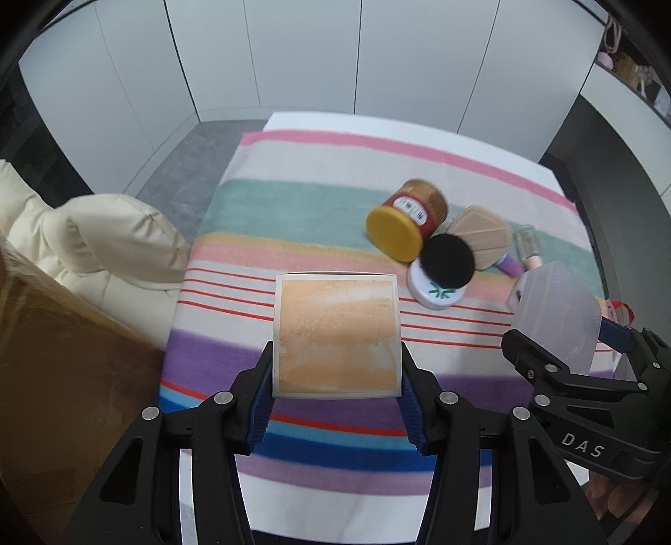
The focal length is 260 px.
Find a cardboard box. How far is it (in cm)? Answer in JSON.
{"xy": [336, 326], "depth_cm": 9.8}
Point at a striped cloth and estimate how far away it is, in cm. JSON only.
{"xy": [334, 470], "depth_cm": 16.7}
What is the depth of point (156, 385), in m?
0.201
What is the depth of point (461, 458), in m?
0.048
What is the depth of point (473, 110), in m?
0.769
